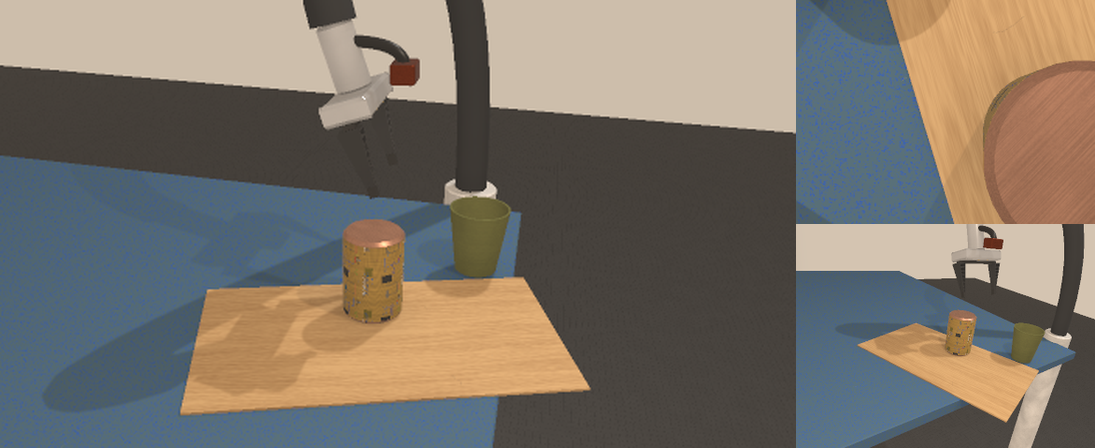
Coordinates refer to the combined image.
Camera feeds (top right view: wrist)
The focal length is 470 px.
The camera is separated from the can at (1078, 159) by 16.7 cm.
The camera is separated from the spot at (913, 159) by 28.6 cm.
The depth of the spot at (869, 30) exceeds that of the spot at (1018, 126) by 11.7 cm.
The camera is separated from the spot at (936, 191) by 28.5 cm.
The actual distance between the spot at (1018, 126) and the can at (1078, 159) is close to 2.5 cm.
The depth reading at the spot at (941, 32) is 27.8 cm.
